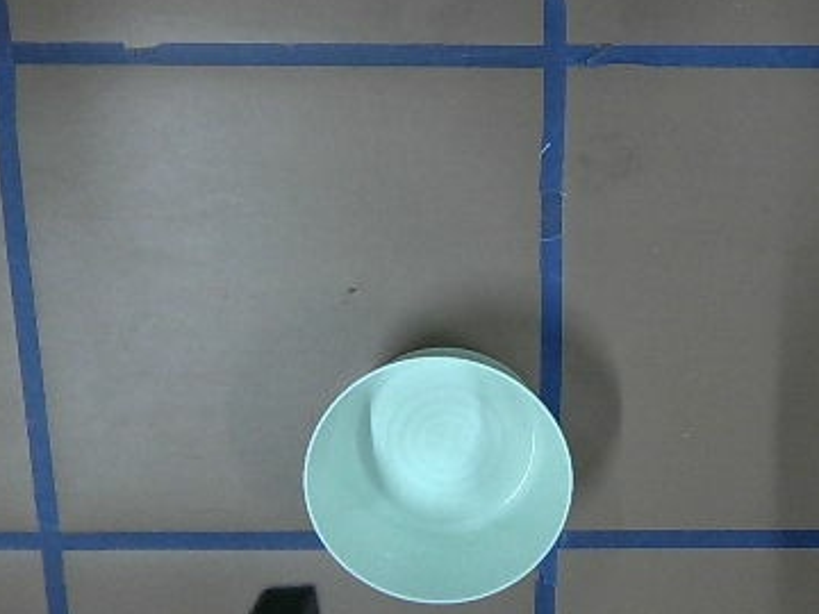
Query: Tell me which way, left or right, the TCP should go for the mint-green bowl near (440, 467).
Result: left
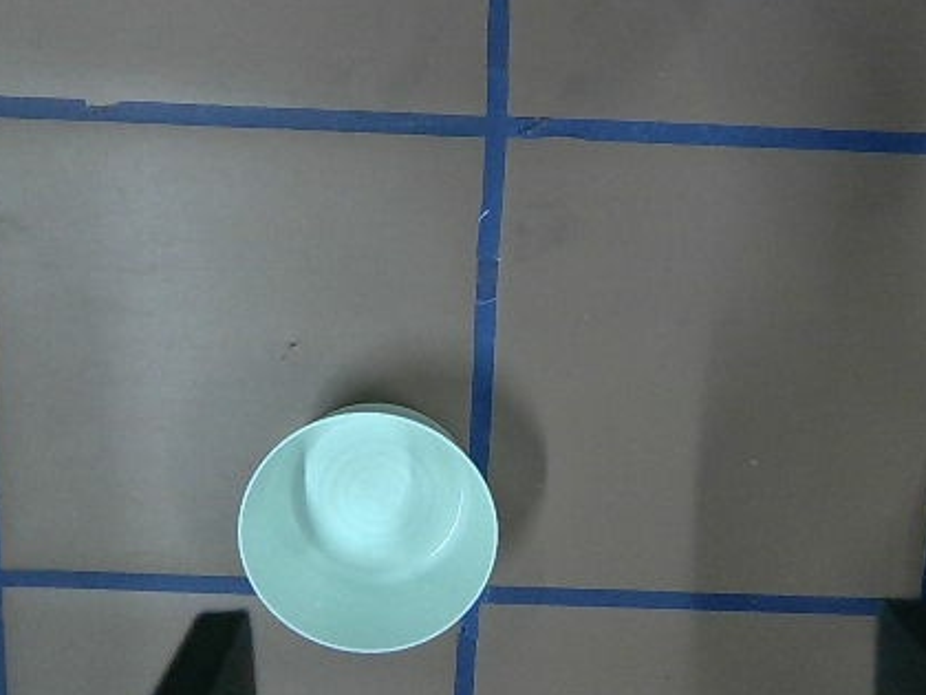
Query: Tell me which way, left or right, the TCP should go for the mint-green bowl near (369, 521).
Result: left
